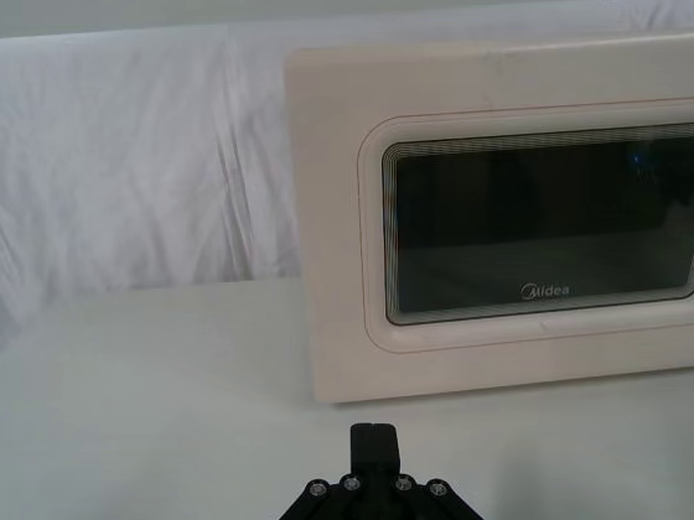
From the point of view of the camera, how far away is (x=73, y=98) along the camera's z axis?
0.59 m

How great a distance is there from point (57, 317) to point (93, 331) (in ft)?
0.23

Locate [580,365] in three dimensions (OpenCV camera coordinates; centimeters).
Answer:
(17.5, 7.9, 36.7)

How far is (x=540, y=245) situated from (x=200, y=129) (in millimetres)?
452

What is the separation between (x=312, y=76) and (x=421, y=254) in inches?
5.17

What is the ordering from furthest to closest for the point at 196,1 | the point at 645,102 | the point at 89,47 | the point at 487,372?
the point at 196,1
the point at 89,47
the point at 487,372
the point at 645,102

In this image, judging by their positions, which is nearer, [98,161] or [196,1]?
[98,161]

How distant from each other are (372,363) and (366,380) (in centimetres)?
1.5

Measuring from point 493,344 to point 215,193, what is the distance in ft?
1.41

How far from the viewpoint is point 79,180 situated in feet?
2.05

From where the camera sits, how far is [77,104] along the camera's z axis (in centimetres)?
59.7

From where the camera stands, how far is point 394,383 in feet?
1.17

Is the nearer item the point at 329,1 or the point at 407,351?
the point at 407,351

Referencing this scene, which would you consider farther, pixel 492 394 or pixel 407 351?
pixel 492 394

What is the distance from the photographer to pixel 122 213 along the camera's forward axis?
64.4cm

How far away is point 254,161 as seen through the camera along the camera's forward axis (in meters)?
0.64

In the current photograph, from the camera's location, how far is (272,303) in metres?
0.56

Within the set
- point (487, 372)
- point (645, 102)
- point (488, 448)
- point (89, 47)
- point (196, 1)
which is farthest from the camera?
point (196, 1)

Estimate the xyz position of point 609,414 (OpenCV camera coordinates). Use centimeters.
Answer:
(18.8, 11.1, 35.0)

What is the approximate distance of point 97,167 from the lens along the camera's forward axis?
2.041ft

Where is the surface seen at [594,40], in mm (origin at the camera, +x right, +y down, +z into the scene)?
(142, -127, 282)

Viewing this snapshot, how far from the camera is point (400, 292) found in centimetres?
33.4

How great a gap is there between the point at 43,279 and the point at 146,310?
219mm
